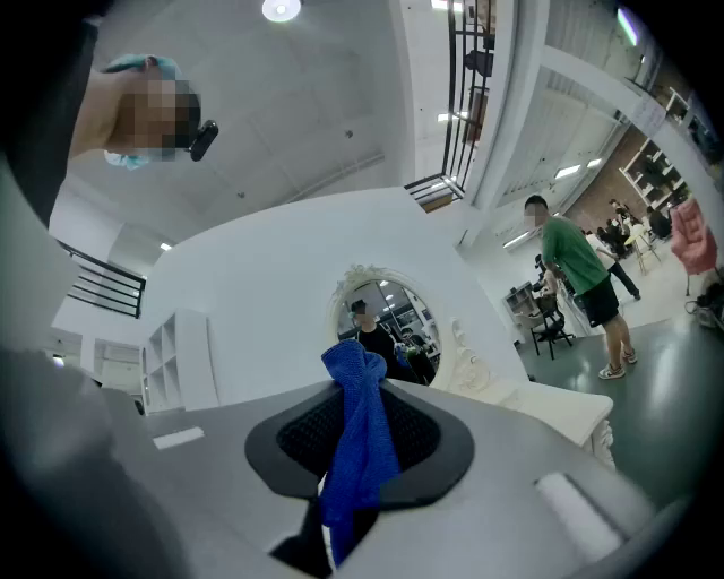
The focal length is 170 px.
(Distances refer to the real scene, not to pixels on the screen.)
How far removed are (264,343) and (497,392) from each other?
3.745 ft

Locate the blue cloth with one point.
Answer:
[359,441]

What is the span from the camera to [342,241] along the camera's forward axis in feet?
3.110

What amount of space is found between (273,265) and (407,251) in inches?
32.25

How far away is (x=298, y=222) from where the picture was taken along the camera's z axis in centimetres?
109.6

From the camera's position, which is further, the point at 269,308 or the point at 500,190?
the point at 500,190

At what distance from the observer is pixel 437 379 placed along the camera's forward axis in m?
0.624

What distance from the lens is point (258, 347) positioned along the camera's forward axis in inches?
33.86

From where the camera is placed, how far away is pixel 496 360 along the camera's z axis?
575mm

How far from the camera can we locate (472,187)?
230.4cm

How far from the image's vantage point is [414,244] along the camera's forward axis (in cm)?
84.6

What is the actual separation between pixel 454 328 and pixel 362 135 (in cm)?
486.8

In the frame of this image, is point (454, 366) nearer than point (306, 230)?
Yes

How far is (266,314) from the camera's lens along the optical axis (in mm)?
913

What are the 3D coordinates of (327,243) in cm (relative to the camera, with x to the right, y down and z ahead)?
(-19.5, -28.7, 96.6)

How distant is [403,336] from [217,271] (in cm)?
147.7

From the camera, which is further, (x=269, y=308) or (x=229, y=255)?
(x=229, y=255)

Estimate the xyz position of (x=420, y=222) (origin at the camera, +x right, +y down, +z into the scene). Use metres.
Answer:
(0.331, -0.396, 0.889)
